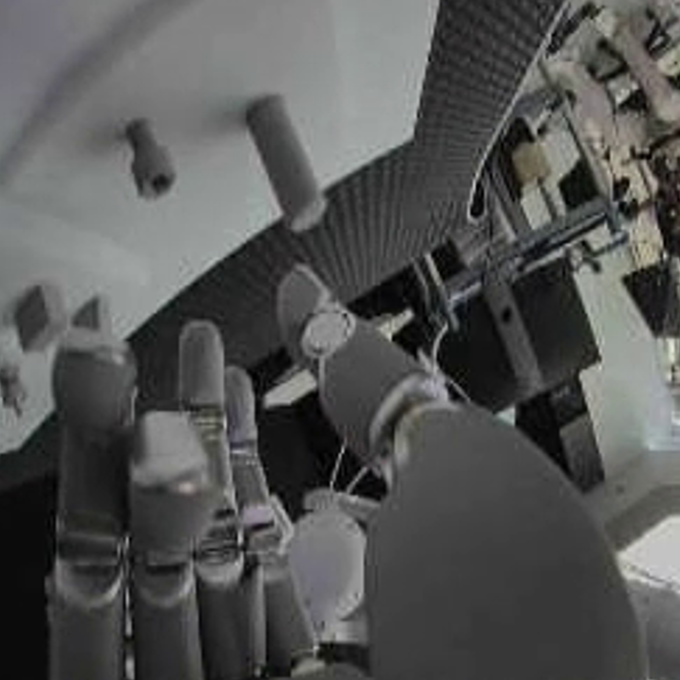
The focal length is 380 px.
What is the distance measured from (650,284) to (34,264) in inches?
134.93

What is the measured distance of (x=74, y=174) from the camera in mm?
108

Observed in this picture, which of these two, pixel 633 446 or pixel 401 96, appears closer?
pixel 401 96

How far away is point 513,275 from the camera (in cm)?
116.2

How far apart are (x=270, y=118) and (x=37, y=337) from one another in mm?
119

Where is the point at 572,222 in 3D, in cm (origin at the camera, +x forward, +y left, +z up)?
(104.8, -71.4, 32.4)

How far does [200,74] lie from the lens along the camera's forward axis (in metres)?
0.109

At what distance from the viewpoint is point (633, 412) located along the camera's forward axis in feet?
9.467

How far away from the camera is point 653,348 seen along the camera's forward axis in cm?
282.7

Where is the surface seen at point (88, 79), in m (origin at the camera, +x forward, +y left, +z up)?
(0.087, 0.069, 0.064)

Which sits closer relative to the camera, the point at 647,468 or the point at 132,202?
the point at 132,202

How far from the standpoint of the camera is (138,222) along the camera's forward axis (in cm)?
15.6

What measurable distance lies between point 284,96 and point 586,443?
3.674 m

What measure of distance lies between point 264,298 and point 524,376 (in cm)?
94.0

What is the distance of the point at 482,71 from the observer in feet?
0.694

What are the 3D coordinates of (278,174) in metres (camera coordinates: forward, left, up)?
(0.135, 0.022, 0.049)

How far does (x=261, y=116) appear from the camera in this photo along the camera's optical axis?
0.448 ft

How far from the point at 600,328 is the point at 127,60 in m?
3.711

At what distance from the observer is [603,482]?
2964 mm

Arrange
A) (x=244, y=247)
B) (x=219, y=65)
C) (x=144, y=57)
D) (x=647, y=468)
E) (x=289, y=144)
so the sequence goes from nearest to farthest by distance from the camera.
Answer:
(x=144, y=57) → (x=219, y=65) → (x=289, y=144) → (x=244, y=247) → (x=647, y=468)

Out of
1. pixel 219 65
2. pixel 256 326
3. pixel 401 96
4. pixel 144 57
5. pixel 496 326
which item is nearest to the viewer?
pixel 144 57

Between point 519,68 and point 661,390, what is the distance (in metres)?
3.925

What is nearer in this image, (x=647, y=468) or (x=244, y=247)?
(x=244, y=247)
